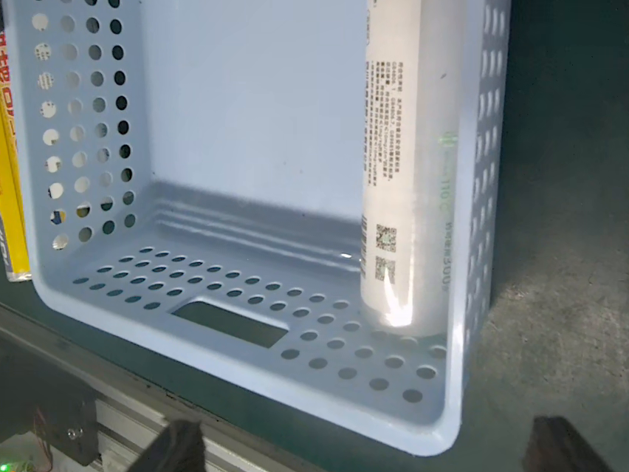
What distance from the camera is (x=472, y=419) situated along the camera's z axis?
0.273 m

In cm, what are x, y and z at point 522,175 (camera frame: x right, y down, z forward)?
(9.8, -2.7, 22.5)

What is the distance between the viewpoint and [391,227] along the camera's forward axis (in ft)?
0.701

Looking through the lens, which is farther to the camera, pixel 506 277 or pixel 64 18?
pixel 64 18

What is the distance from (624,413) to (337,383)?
136mm

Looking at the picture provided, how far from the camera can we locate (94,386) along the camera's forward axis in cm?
45.6

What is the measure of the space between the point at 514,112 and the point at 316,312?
0.132 meters

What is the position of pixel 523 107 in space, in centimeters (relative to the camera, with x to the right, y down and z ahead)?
(9.6, -5.5, 21.6)

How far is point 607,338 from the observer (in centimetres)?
22.5

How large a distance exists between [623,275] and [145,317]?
22.7 centimetres

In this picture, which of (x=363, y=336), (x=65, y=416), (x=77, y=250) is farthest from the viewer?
(x=65, y=416)

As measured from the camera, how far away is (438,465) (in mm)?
292

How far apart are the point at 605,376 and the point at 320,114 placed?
0.185 metres

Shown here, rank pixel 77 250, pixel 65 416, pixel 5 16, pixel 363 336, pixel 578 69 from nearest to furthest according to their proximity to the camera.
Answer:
pixel 578 69
pixel 363 336
pixel 5 16
pixel 77 250
pixel 65 416

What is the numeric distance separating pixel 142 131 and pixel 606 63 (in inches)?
10.77

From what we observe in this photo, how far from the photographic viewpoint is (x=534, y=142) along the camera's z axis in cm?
21.8

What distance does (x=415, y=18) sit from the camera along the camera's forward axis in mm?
185

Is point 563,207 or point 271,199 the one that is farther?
point 271,199

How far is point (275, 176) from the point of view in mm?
297

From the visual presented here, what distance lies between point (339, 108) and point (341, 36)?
36 mm

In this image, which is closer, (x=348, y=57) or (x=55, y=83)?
(x=348, y=57)

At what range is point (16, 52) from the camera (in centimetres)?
26.6

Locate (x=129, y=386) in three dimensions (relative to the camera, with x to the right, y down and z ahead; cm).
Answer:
(-14.8, 11.1, 43.7)
